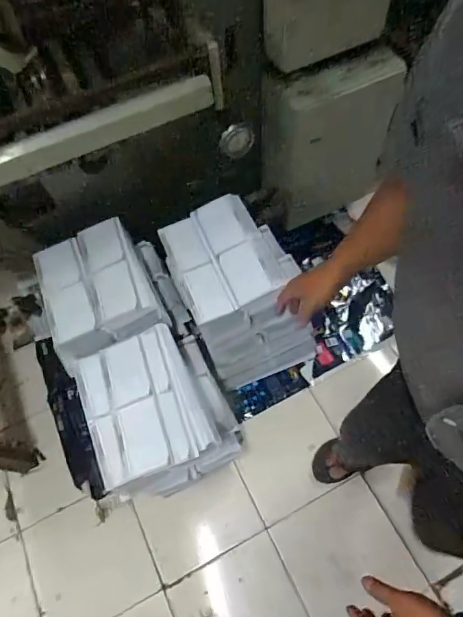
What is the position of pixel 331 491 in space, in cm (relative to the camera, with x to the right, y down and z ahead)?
(26.0, 47.9, 111.9)

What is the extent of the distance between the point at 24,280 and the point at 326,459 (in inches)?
42.32

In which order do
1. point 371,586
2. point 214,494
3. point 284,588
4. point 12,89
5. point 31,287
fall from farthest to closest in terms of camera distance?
point 31,287 > point 214,494 > point 284,588 > point 12,89 > point 371,586

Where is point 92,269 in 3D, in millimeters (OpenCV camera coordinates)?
(-332, -94, 1021)

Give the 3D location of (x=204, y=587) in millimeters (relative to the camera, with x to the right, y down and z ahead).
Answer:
(-66, 685, 1048)

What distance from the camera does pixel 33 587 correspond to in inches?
41.98

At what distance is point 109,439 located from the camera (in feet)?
2.909

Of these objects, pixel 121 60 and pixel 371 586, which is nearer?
pixel 371 586

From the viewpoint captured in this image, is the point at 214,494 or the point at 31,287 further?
the point at 31,287

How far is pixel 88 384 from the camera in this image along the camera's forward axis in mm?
940

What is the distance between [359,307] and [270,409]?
0.409 m

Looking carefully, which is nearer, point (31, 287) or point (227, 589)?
point (227, 589)

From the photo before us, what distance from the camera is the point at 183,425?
0.899 metres

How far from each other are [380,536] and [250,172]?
38.33 inches

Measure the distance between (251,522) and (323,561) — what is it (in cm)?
19.8

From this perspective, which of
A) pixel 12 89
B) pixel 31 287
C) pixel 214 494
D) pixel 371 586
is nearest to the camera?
pixel 371 586

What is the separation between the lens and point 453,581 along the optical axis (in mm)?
994

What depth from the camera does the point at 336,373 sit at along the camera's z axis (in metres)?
1.269

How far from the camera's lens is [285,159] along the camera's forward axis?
1147 millimetres

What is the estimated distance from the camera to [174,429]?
0.886 metres

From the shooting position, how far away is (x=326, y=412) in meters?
1.235

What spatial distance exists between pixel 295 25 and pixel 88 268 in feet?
2.230

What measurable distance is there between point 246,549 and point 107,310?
0.693m
